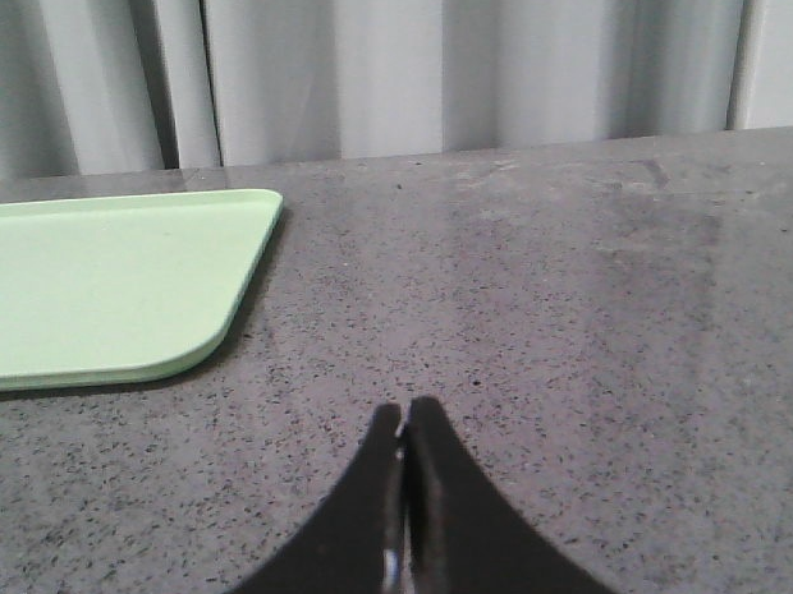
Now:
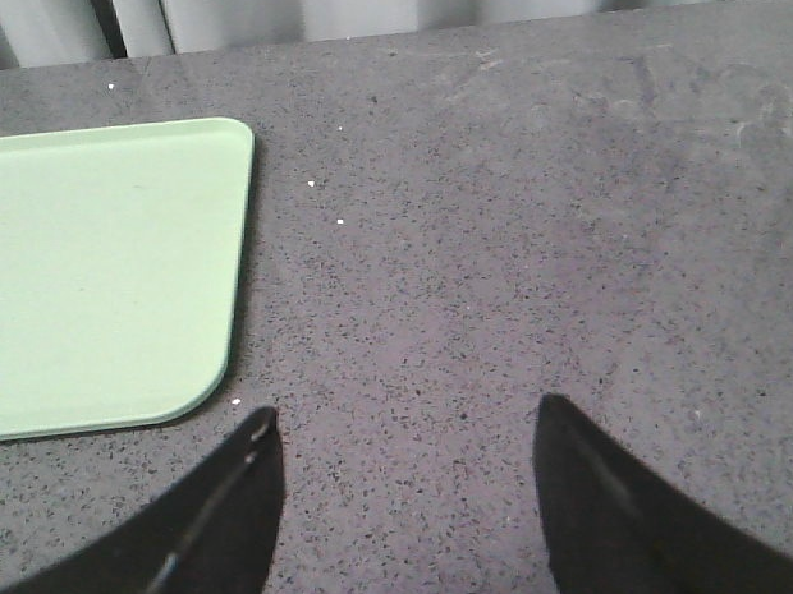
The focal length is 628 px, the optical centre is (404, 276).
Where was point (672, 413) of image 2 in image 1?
[716, 380]
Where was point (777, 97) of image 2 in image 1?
[789, 179]
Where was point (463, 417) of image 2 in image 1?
[476, 383]
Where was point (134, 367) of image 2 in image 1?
[128, 345]
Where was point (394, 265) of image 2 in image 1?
[408, 280]
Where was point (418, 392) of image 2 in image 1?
[427, 365]
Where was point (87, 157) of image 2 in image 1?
[125, 219]
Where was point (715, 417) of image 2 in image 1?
[768, 383]
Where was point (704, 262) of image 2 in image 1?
[734, 276]
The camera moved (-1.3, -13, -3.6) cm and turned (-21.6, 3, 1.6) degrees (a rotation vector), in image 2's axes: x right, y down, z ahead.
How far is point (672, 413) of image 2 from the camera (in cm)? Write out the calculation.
In image 1: (716, 380)
Lens distortion: small
With the camera's turn undone = (716, 380) rotated by (21.6, -3, -1.6) degrees = (679, 132)
Shift in y = 132 - 413 = -281 px
Pixels from centre = 132 - 276 = -144 px
Depth = (focal length × move down - pixels from centre × move ahead) / shift = (628 × (-13) - (-144) × (-3.6)) / (-281) = (-8164 - 518.4) / (-281) = -8682.4 / (-281) = 30.9 cm
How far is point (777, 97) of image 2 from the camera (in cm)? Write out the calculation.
In image 1: (789, 179)
Lens distortion: small
With the camera's turn undone = (789, 179) rotated by (21.6, -3, -1.6) degrees = (790, -96)
Shift in y = -96 - 97 = -193 px
Pixels from centre = -96 - 276 = -372 px
Depth = (focal length × move down - pixels from centre × move ahead) / shift = (628 × (-13) - (-372) × (-3.6)) / (-193) = (-8164 - 1339.2) / (-193) = -9503.2 / (-193) = 49.2 cm
